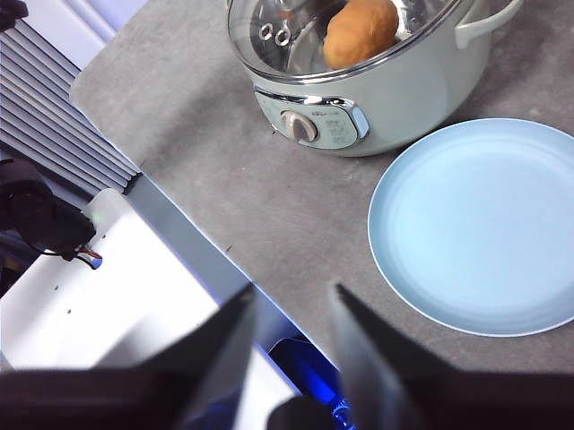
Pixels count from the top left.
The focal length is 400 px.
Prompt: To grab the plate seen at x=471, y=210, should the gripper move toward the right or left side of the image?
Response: right

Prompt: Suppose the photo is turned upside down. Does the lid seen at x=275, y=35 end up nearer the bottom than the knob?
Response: yes

